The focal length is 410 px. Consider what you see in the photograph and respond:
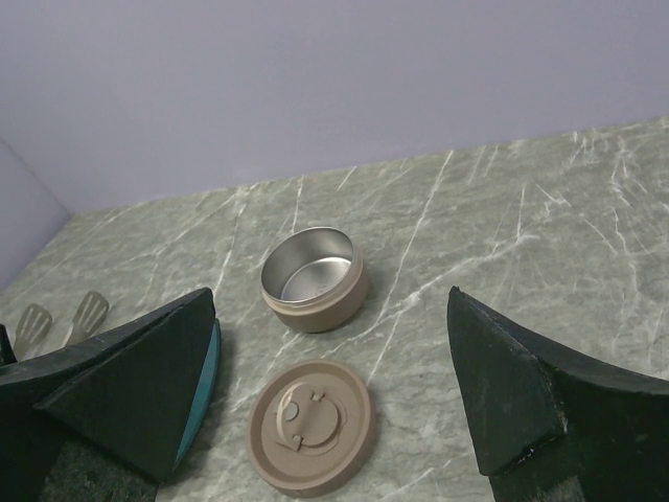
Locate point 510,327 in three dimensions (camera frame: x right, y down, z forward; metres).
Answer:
(0.043, 0.020, 0.105)

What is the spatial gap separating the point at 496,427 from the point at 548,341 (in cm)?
2.5

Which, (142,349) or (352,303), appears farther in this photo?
(352,303)

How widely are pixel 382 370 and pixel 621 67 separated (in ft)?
1.513

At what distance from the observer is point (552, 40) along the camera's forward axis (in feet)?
1.591

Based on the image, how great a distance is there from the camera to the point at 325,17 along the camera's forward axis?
0.516 meters

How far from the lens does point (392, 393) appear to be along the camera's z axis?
1.203 ft

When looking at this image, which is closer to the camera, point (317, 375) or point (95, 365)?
point (95, 365)

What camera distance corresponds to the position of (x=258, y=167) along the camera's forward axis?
2.304 feet

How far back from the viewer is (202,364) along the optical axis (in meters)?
0.140

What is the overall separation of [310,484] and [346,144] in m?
0.473

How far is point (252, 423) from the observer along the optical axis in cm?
36.7

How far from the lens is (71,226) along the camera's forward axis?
2.728ft

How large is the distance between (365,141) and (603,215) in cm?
33.7

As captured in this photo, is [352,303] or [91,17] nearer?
[352,303]

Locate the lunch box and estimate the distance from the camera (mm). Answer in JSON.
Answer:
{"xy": [312, 280], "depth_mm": 486}

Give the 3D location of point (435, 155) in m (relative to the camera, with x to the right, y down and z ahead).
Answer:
(0.138, -0.139, 0.610)

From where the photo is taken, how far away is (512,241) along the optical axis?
1.476ft
